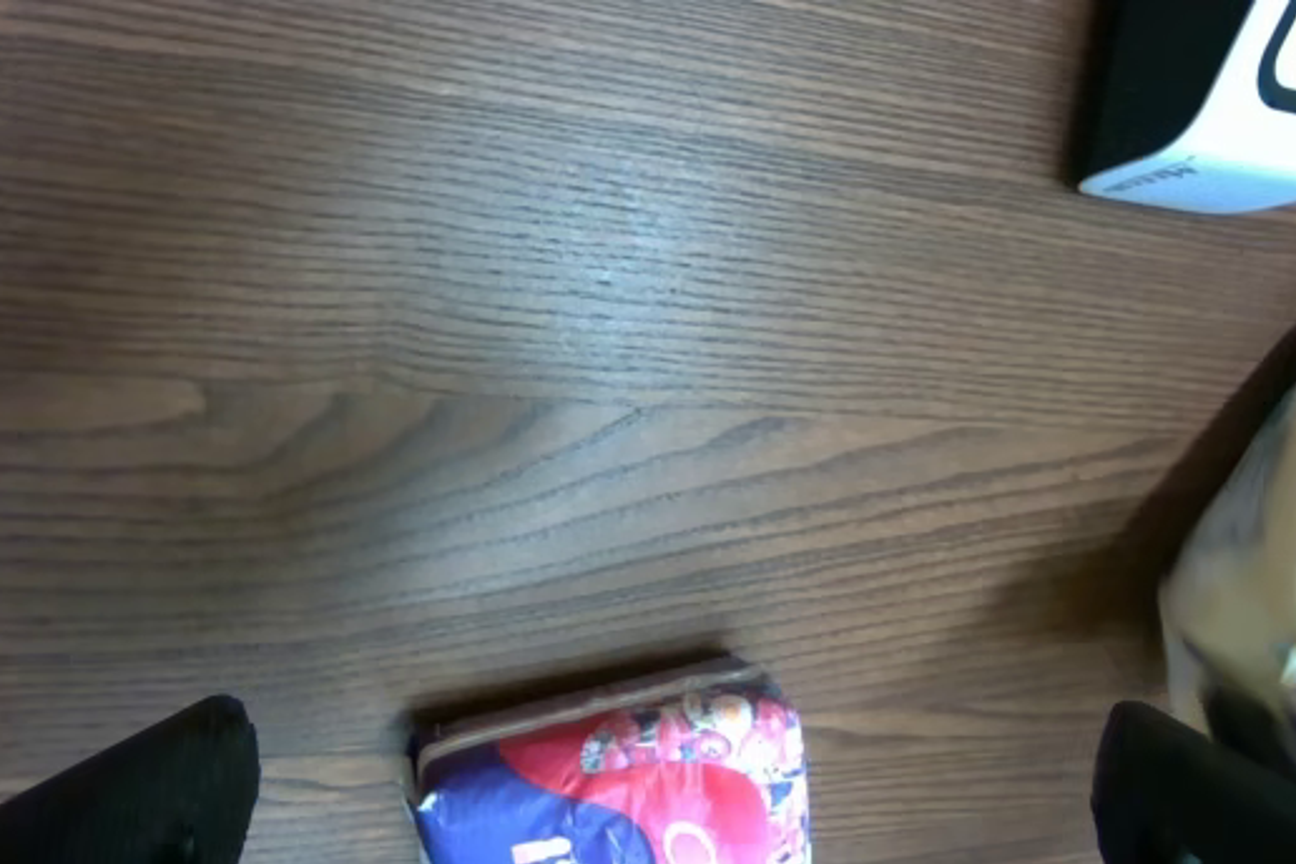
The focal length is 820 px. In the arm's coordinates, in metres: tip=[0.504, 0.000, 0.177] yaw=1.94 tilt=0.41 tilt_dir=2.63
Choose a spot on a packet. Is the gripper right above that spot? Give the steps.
Packet: pixel (619, 792)
Going straight down, the gripper lands at: (483, 449)
Offset right in the picture: about 0.031 m
Offset up in the picture: about -0.095 m
Picture right, in the arm's axes = (cos(yaw), sin(yaw)) = (cos(1.94), sin(1.94)) = (-0.361, 0.933)
Picture up, in the arm's axes = (-sin(yaw), cos(yaw)) = (-0.933, -0.361)
Move = offset right * picture right + offset up * picture up = 0.031 * (-0.361, 0.933) + (-0.095) * (-0.933, -0.361) = (0.077, 0.063) m
Goal = tip + move = (0.504, 0.000) + (0.077, 0.063) = (0.581, 0.063) m
Distance to move = sqrt(0.077^2 + 0.063^2) = 0.099 m
Lined up (within 0.02 m)? 0.099 >= 0.02, so no
